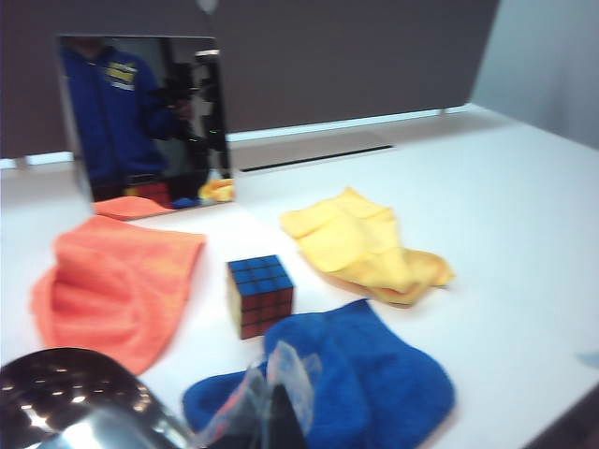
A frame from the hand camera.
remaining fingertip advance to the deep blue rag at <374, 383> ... 21 cm
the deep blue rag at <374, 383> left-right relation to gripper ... right
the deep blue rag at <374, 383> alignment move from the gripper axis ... 7 cm right, 24 cm down
